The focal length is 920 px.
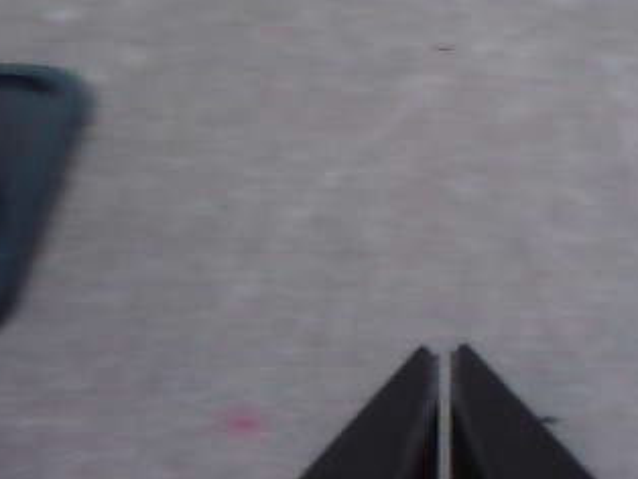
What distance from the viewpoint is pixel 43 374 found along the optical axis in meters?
0.285

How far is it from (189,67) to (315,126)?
0.242 ft

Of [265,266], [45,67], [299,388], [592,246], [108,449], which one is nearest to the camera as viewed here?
[108,449]

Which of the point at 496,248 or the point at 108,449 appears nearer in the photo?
the point at 108,449

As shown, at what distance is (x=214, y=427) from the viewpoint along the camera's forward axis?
0.897 ft

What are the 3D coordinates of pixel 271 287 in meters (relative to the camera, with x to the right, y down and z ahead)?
(-0.016, 0.016, 0.320)

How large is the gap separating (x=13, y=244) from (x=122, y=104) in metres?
0.105

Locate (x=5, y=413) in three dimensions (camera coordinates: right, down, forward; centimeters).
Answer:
(-8.5, 4.7, 27.4)

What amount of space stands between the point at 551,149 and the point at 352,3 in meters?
0.166

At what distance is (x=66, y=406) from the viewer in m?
0.276

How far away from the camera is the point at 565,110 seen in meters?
0.437

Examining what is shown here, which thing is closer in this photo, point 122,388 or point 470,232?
point 122,388

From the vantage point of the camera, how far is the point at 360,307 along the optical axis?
31.5 cm

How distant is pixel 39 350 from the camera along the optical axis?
29.2cm

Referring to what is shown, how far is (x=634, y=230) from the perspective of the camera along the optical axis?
1.188 ft

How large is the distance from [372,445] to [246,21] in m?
0.410

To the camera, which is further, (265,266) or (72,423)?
(265,266)

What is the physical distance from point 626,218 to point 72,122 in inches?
8.99

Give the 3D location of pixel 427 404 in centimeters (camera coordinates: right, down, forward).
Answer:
(1.3, 1.9, 10.7)

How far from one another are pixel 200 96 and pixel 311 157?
0.217ft

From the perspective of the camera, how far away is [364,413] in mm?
105

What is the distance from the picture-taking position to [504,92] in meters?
0.447

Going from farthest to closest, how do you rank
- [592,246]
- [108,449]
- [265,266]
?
[592,246] > [265,266] > [108,449]
